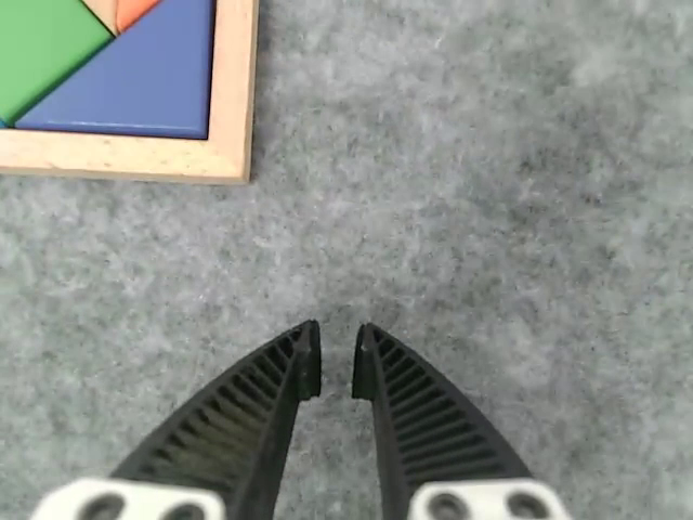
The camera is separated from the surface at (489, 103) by 147mm.
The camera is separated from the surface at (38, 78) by 133mm.
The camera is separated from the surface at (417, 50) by 148mm.
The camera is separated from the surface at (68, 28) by 135mm.
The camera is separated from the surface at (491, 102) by 148mm.
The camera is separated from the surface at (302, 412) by 137mm.
